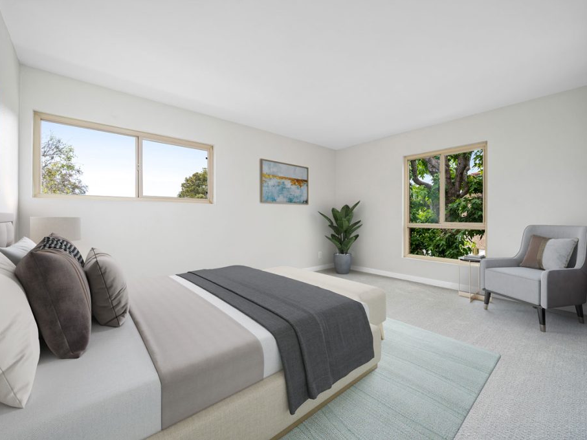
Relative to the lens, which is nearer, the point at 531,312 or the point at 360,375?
the point at 360,375

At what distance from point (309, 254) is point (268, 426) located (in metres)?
4.06

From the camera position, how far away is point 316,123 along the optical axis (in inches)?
167

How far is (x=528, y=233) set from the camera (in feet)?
10.5

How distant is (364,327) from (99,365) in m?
1.34

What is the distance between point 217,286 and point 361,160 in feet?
13.4

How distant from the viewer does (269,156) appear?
4.67 m

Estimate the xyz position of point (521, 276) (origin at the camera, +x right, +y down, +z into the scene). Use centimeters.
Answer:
(228, 57, 270)

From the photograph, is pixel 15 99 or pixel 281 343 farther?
pixel 15 99

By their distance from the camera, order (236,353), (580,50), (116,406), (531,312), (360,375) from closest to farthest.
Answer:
(116,406) → (236,353) → (360,375) → (580,50) → (531,312)

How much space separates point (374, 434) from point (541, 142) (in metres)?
3.76

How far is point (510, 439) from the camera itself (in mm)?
1321

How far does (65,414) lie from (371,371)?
1713 mm

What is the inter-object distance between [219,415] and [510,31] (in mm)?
3187

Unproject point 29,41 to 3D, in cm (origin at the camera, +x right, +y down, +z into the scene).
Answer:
(-222, -150, 232)

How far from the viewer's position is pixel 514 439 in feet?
4.33

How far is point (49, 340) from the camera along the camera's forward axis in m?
1.01

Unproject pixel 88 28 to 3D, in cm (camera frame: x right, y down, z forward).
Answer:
(-160, -150, 215)

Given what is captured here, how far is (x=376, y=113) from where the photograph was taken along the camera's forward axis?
12.4 ft

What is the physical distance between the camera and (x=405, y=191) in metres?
4.62

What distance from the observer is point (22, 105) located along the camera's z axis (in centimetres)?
266

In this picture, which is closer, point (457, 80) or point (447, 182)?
point (457, 80)

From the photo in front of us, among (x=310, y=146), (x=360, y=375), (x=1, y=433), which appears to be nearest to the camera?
(x=1, y=433)
